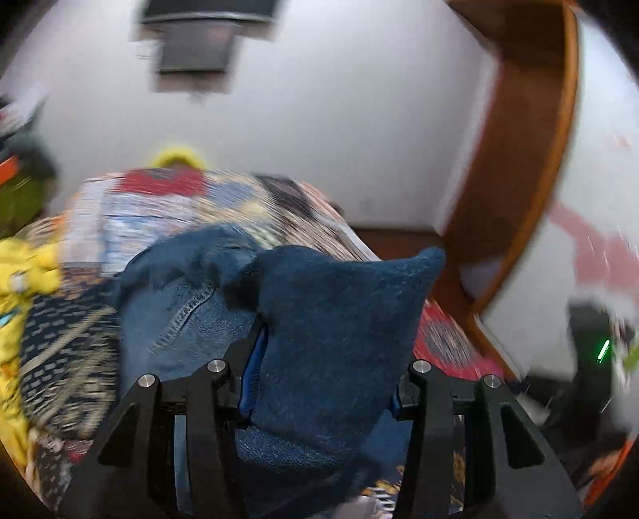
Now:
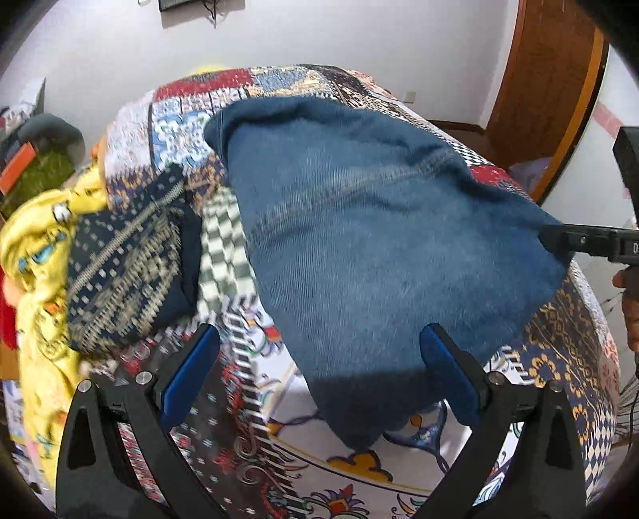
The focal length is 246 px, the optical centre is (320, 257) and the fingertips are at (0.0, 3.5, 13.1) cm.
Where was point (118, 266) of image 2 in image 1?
[62, 367]
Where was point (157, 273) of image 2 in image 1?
[94, 393]
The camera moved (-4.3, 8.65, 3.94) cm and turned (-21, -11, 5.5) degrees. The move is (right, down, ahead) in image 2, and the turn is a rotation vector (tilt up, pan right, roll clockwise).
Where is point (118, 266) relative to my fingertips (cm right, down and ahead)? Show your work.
In image 1: (62, 367)
Lens distortion: too large to triangulate
Estimated depth ≈ 21.9 cm
Right of the camera ≈ -24.1 cm
Down from the camera ≈ 1.2 cm
From the fingertips = (right, down, depth) − fingertips = (-24.1, 1.2, 21.9) − (0.0, 3.5, 13.1) = (-24.1, -2.3, 8.8) cm
Would the fingertips close on that exact spot? no
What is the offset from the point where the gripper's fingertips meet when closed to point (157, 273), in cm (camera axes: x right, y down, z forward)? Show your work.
In image 1: (94, 393)
Lens distortion: too large to triangulate
Estimated depth ≈ 20.3 cm
Right of the camera ≈ -16.0 cm
Down from the camera ≈ 1.6 cm
From the fingertips = (right, down, depth) − fingertips = (-16.0, 1.6, 20.3) − (0.0, 3.5, 13.1) = (-16.0, -1.9, 7.2) cm
Would the fingertips close on that exact spot? no
